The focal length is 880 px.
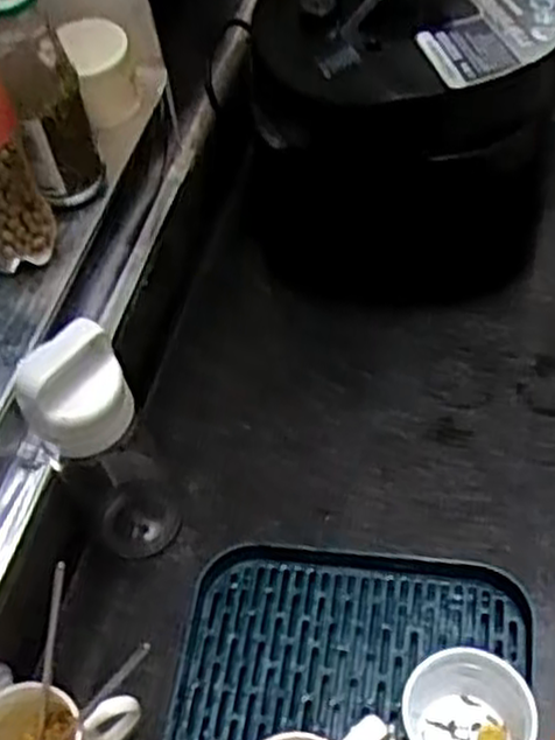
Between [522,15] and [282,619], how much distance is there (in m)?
0.512

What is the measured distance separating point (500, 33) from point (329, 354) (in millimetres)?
300

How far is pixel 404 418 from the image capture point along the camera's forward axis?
757 mm

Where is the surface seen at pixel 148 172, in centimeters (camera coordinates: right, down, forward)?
(-11.4, -17.5, 80.0)

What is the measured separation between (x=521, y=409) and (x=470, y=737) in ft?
0.959

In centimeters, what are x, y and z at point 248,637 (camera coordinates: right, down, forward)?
(-2.1, 19.7, 63.9)

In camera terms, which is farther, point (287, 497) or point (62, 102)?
point (287, 497)

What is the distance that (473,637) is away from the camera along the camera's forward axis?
0.626 meters

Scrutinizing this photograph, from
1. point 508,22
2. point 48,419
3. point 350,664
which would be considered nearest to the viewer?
point 48,419

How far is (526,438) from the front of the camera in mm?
735

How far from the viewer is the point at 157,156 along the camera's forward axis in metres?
0.813

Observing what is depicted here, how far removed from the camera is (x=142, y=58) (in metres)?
0.779

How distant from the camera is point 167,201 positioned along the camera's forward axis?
817 millimetres

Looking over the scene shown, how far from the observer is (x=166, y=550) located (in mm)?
712

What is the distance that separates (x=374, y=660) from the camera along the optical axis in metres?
0.625

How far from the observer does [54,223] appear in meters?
0.675

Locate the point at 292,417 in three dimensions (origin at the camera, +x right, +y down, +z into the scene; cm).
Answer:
(1.3, 4.2, 77.3)

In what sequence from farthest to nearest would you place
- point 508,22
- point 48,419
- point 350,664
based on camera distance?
point 508,22 > point 350,664 > point 48,419

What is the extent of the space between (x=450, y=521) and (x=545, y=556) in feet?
0.254

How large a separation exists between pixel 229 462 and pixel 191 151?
30.5 cm

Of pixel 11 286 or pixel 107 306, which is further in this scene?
pixel 107 306

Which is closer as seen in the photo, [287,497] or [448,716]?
[448,716]

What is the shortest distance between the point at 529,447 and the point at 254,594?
0.262m
